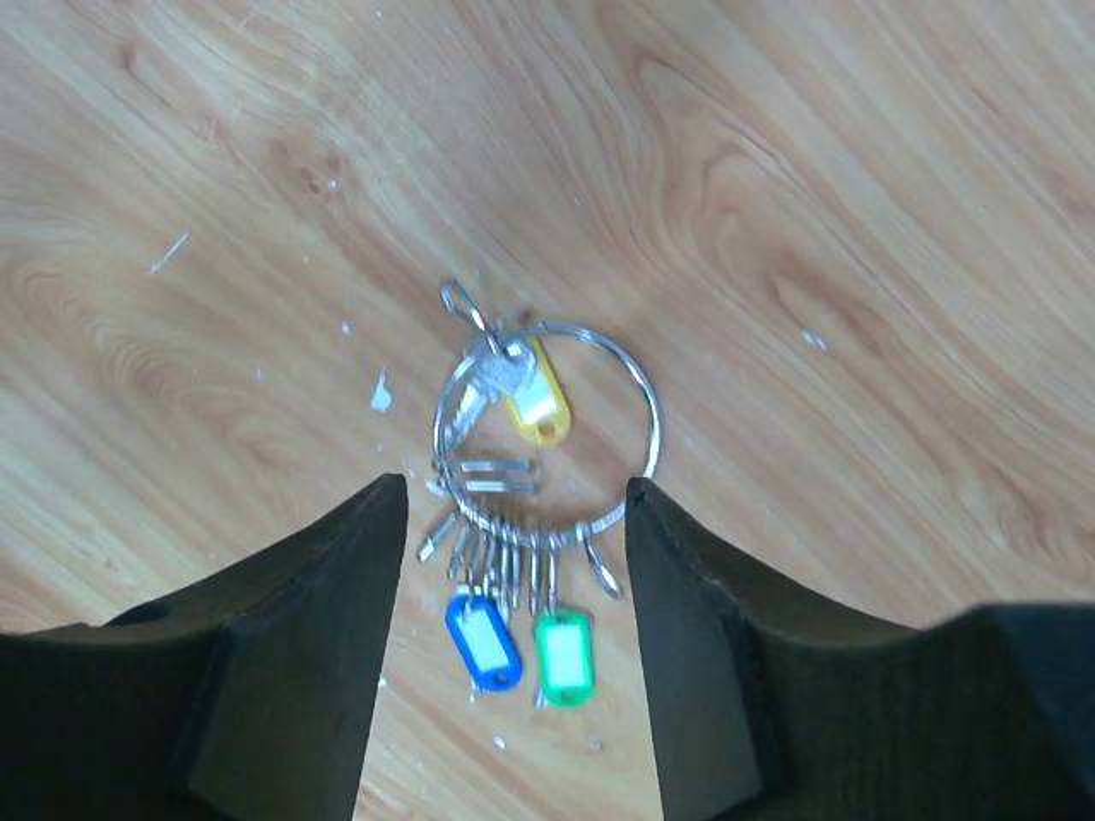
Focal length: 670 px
Input: I'm about to grab the green tag near (565, 631). How wide is it, in mm? A rough figure will do. Return JSON.
Output: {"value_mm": 22}
Input: Could you estimate how far the yellow tag near (538, 409) is from the camera, in mm? A rough figure will do. Return JSON.
Output: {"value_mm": 249}
Input: How wide should I open the fingers to get around the blue tag near (473, 620), in mm? A rough figure will do. Return JSON.
Output: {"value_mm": 22}
Input: How far off is the yellow tag near (538, 409) from the green tag near (565, 631), in mm? A rough figure will do. Return JSON.
Output: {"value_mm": 96}
